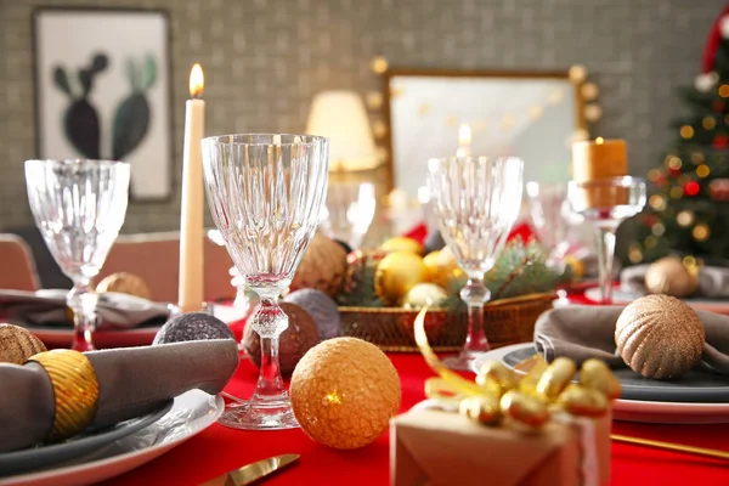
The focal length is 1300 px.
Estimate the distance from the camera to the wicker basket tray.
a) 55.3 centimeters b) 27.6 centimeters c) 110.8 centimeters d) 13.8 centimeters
c
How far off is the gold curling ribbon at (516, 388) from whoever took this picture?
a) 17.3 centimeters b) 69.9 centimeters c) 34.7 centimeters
b
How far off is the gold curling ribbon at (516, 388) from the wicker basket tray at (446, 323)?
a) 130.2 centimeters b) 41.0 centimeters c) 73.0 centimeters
b
